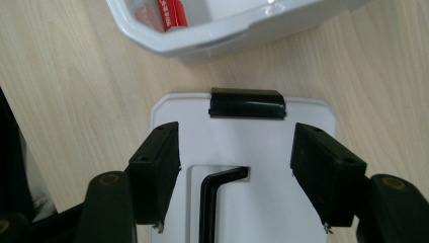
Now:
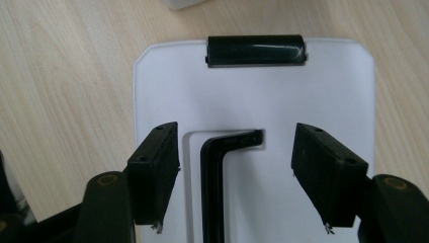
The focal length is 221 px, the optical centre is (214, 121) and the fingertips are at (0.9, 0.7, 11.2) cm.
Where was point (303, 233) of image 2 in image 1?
out of view
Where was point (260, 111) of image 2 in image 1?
[248, 153]
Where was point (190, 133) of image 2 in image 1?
[193, 166]
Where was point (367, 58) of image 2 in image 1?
[331, 118]
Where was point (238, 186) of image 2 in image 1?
[228, 209]
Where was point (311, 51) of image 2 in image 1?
[289, 109]
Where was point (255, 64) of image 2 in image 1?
[246, 116]
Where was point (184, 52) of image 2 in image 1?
[193, 104]
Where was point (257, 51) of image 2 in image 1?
[249, 106]
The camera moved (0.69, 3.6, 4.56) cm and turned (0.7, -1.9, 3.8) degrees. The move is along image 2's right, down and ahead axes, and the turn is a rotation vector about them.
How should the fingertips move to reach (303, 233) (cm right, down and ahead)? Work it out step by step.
In image 1: out of view, so can't triangulate
Estimated depth ≈ 16.3 cm
Right of the camera = (x − centre x) × depth ÷ focal length = (303 − 214) × 16.3 ÷ 221 = 6.6 cm
Down from the camera = (y − centre y) × depth ÷ focal length = (233 − 121) × 16.3 ÷ 221 = 8.3 cm
Offset = (right, down, depth) − fingertips = (6.6, 8.3, 16.3) − (0.9, 0.7, 11.2) = (5.7, 7.6, 5.1) cm
Between the fingers? no
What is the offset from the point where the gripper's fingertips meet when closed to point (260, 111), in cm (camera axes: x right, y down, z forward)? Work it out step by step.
In image 1: (248, 153)
Lens distortion: small
With the camera's turn undone = (248, 153) rotated by (-0.7, 1.9, -3.8) degrees = (258, 153)
Shift in y = 153 − 111 = 42 px
Pixels from centre = 153 − 121 = 32 px
Depth = (focal length × move down − pixels from centre × move ahead) ÷ shift = (221 × 3.6 − 32 × 4.56) ÷ 42 = (795.6 − 145.92) ÷ 42 = 649.68 ÷ 42 = 15.5 cm
Right of the camera = (x − centre x) × depth ÷ focal length = (260 − 214) × 15.5 ÷ 221 = 3.2 cm
Down from the camera = (y − centre y) × depth ÷ focal length = (111 − 121) × 15.5 ÷ 221 = -0.7 cm
Offset = (right, down, depth) − fingertips = (3.2, -0.7, 15.5) − (0.9, 0.7, 11.2) = (2.3, -1.4, 4.3) cm
Between the fingers? no
